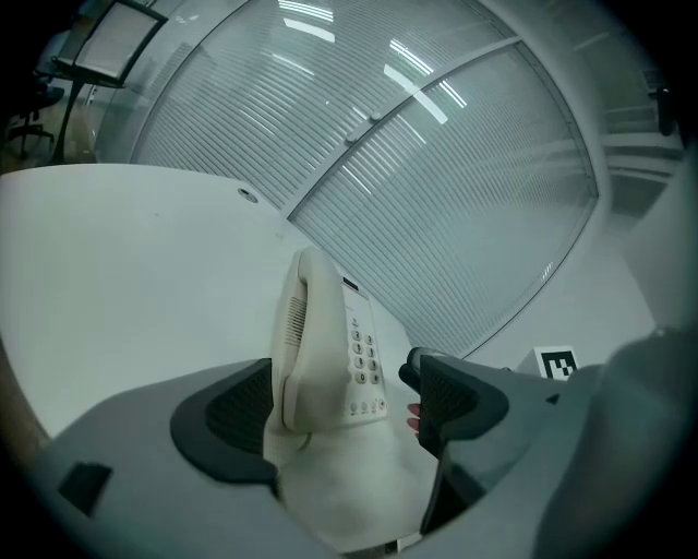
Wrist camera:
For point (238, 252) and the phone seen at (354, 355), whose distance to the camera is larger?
point (238, 252)

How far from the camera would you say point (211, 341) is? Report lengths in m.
0.116 m

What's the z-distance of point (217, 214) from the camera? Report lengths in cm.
24.6 cm

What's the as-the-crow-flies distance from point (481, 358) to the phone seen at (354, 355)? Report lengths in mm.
945 mm

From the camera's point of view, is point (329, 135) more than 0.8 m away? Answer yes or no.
no

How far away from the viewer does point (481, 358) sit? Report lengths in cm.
70.6 cm

